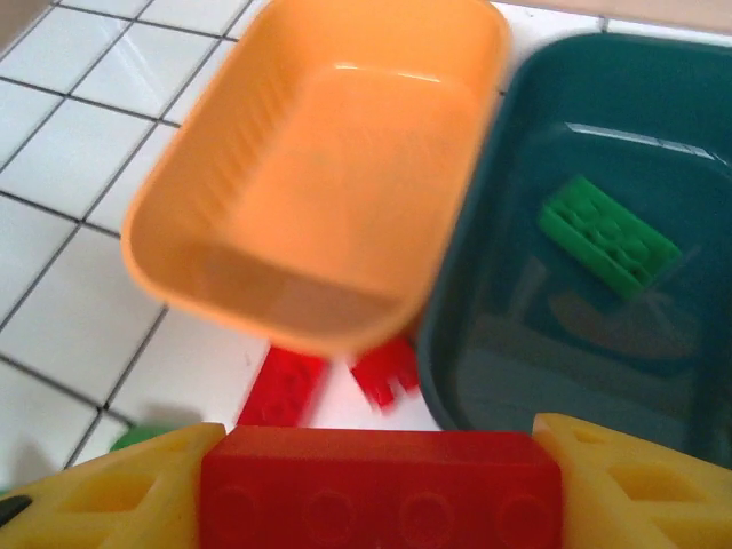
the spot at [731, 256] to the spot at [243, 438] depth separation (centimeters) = 17
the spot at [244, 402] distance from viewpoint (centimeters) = 23
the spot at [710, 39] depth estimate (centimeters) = 32
